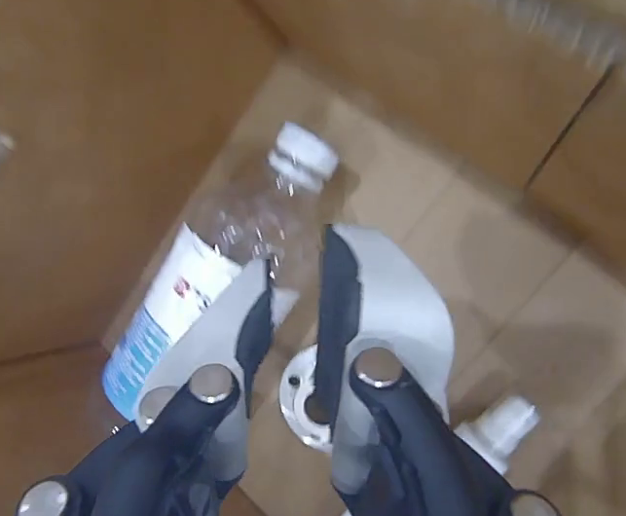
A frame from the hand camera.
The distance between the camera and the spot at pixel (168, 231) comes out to 11.1 inches.
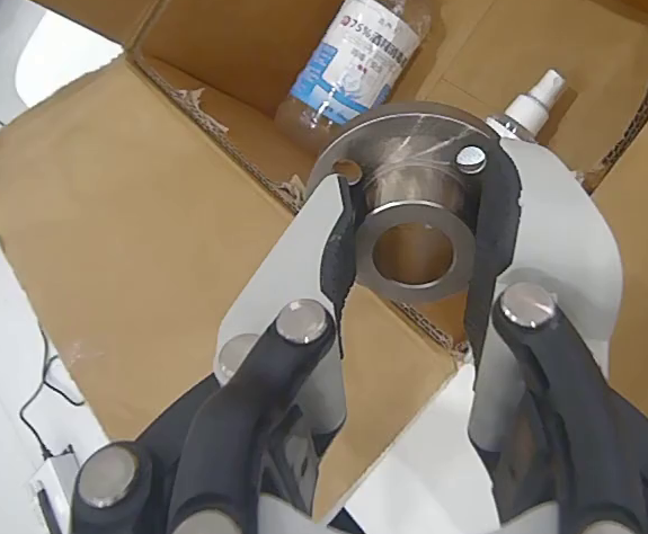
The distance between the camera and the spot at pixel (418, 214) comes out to 4.7 inches.
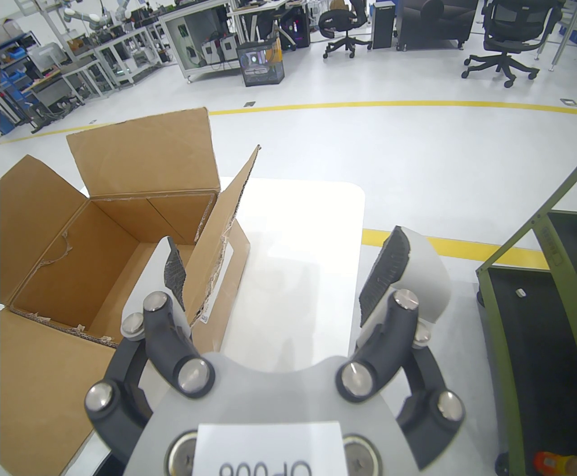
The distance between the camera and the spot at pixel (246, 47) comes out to 97.6 inches.
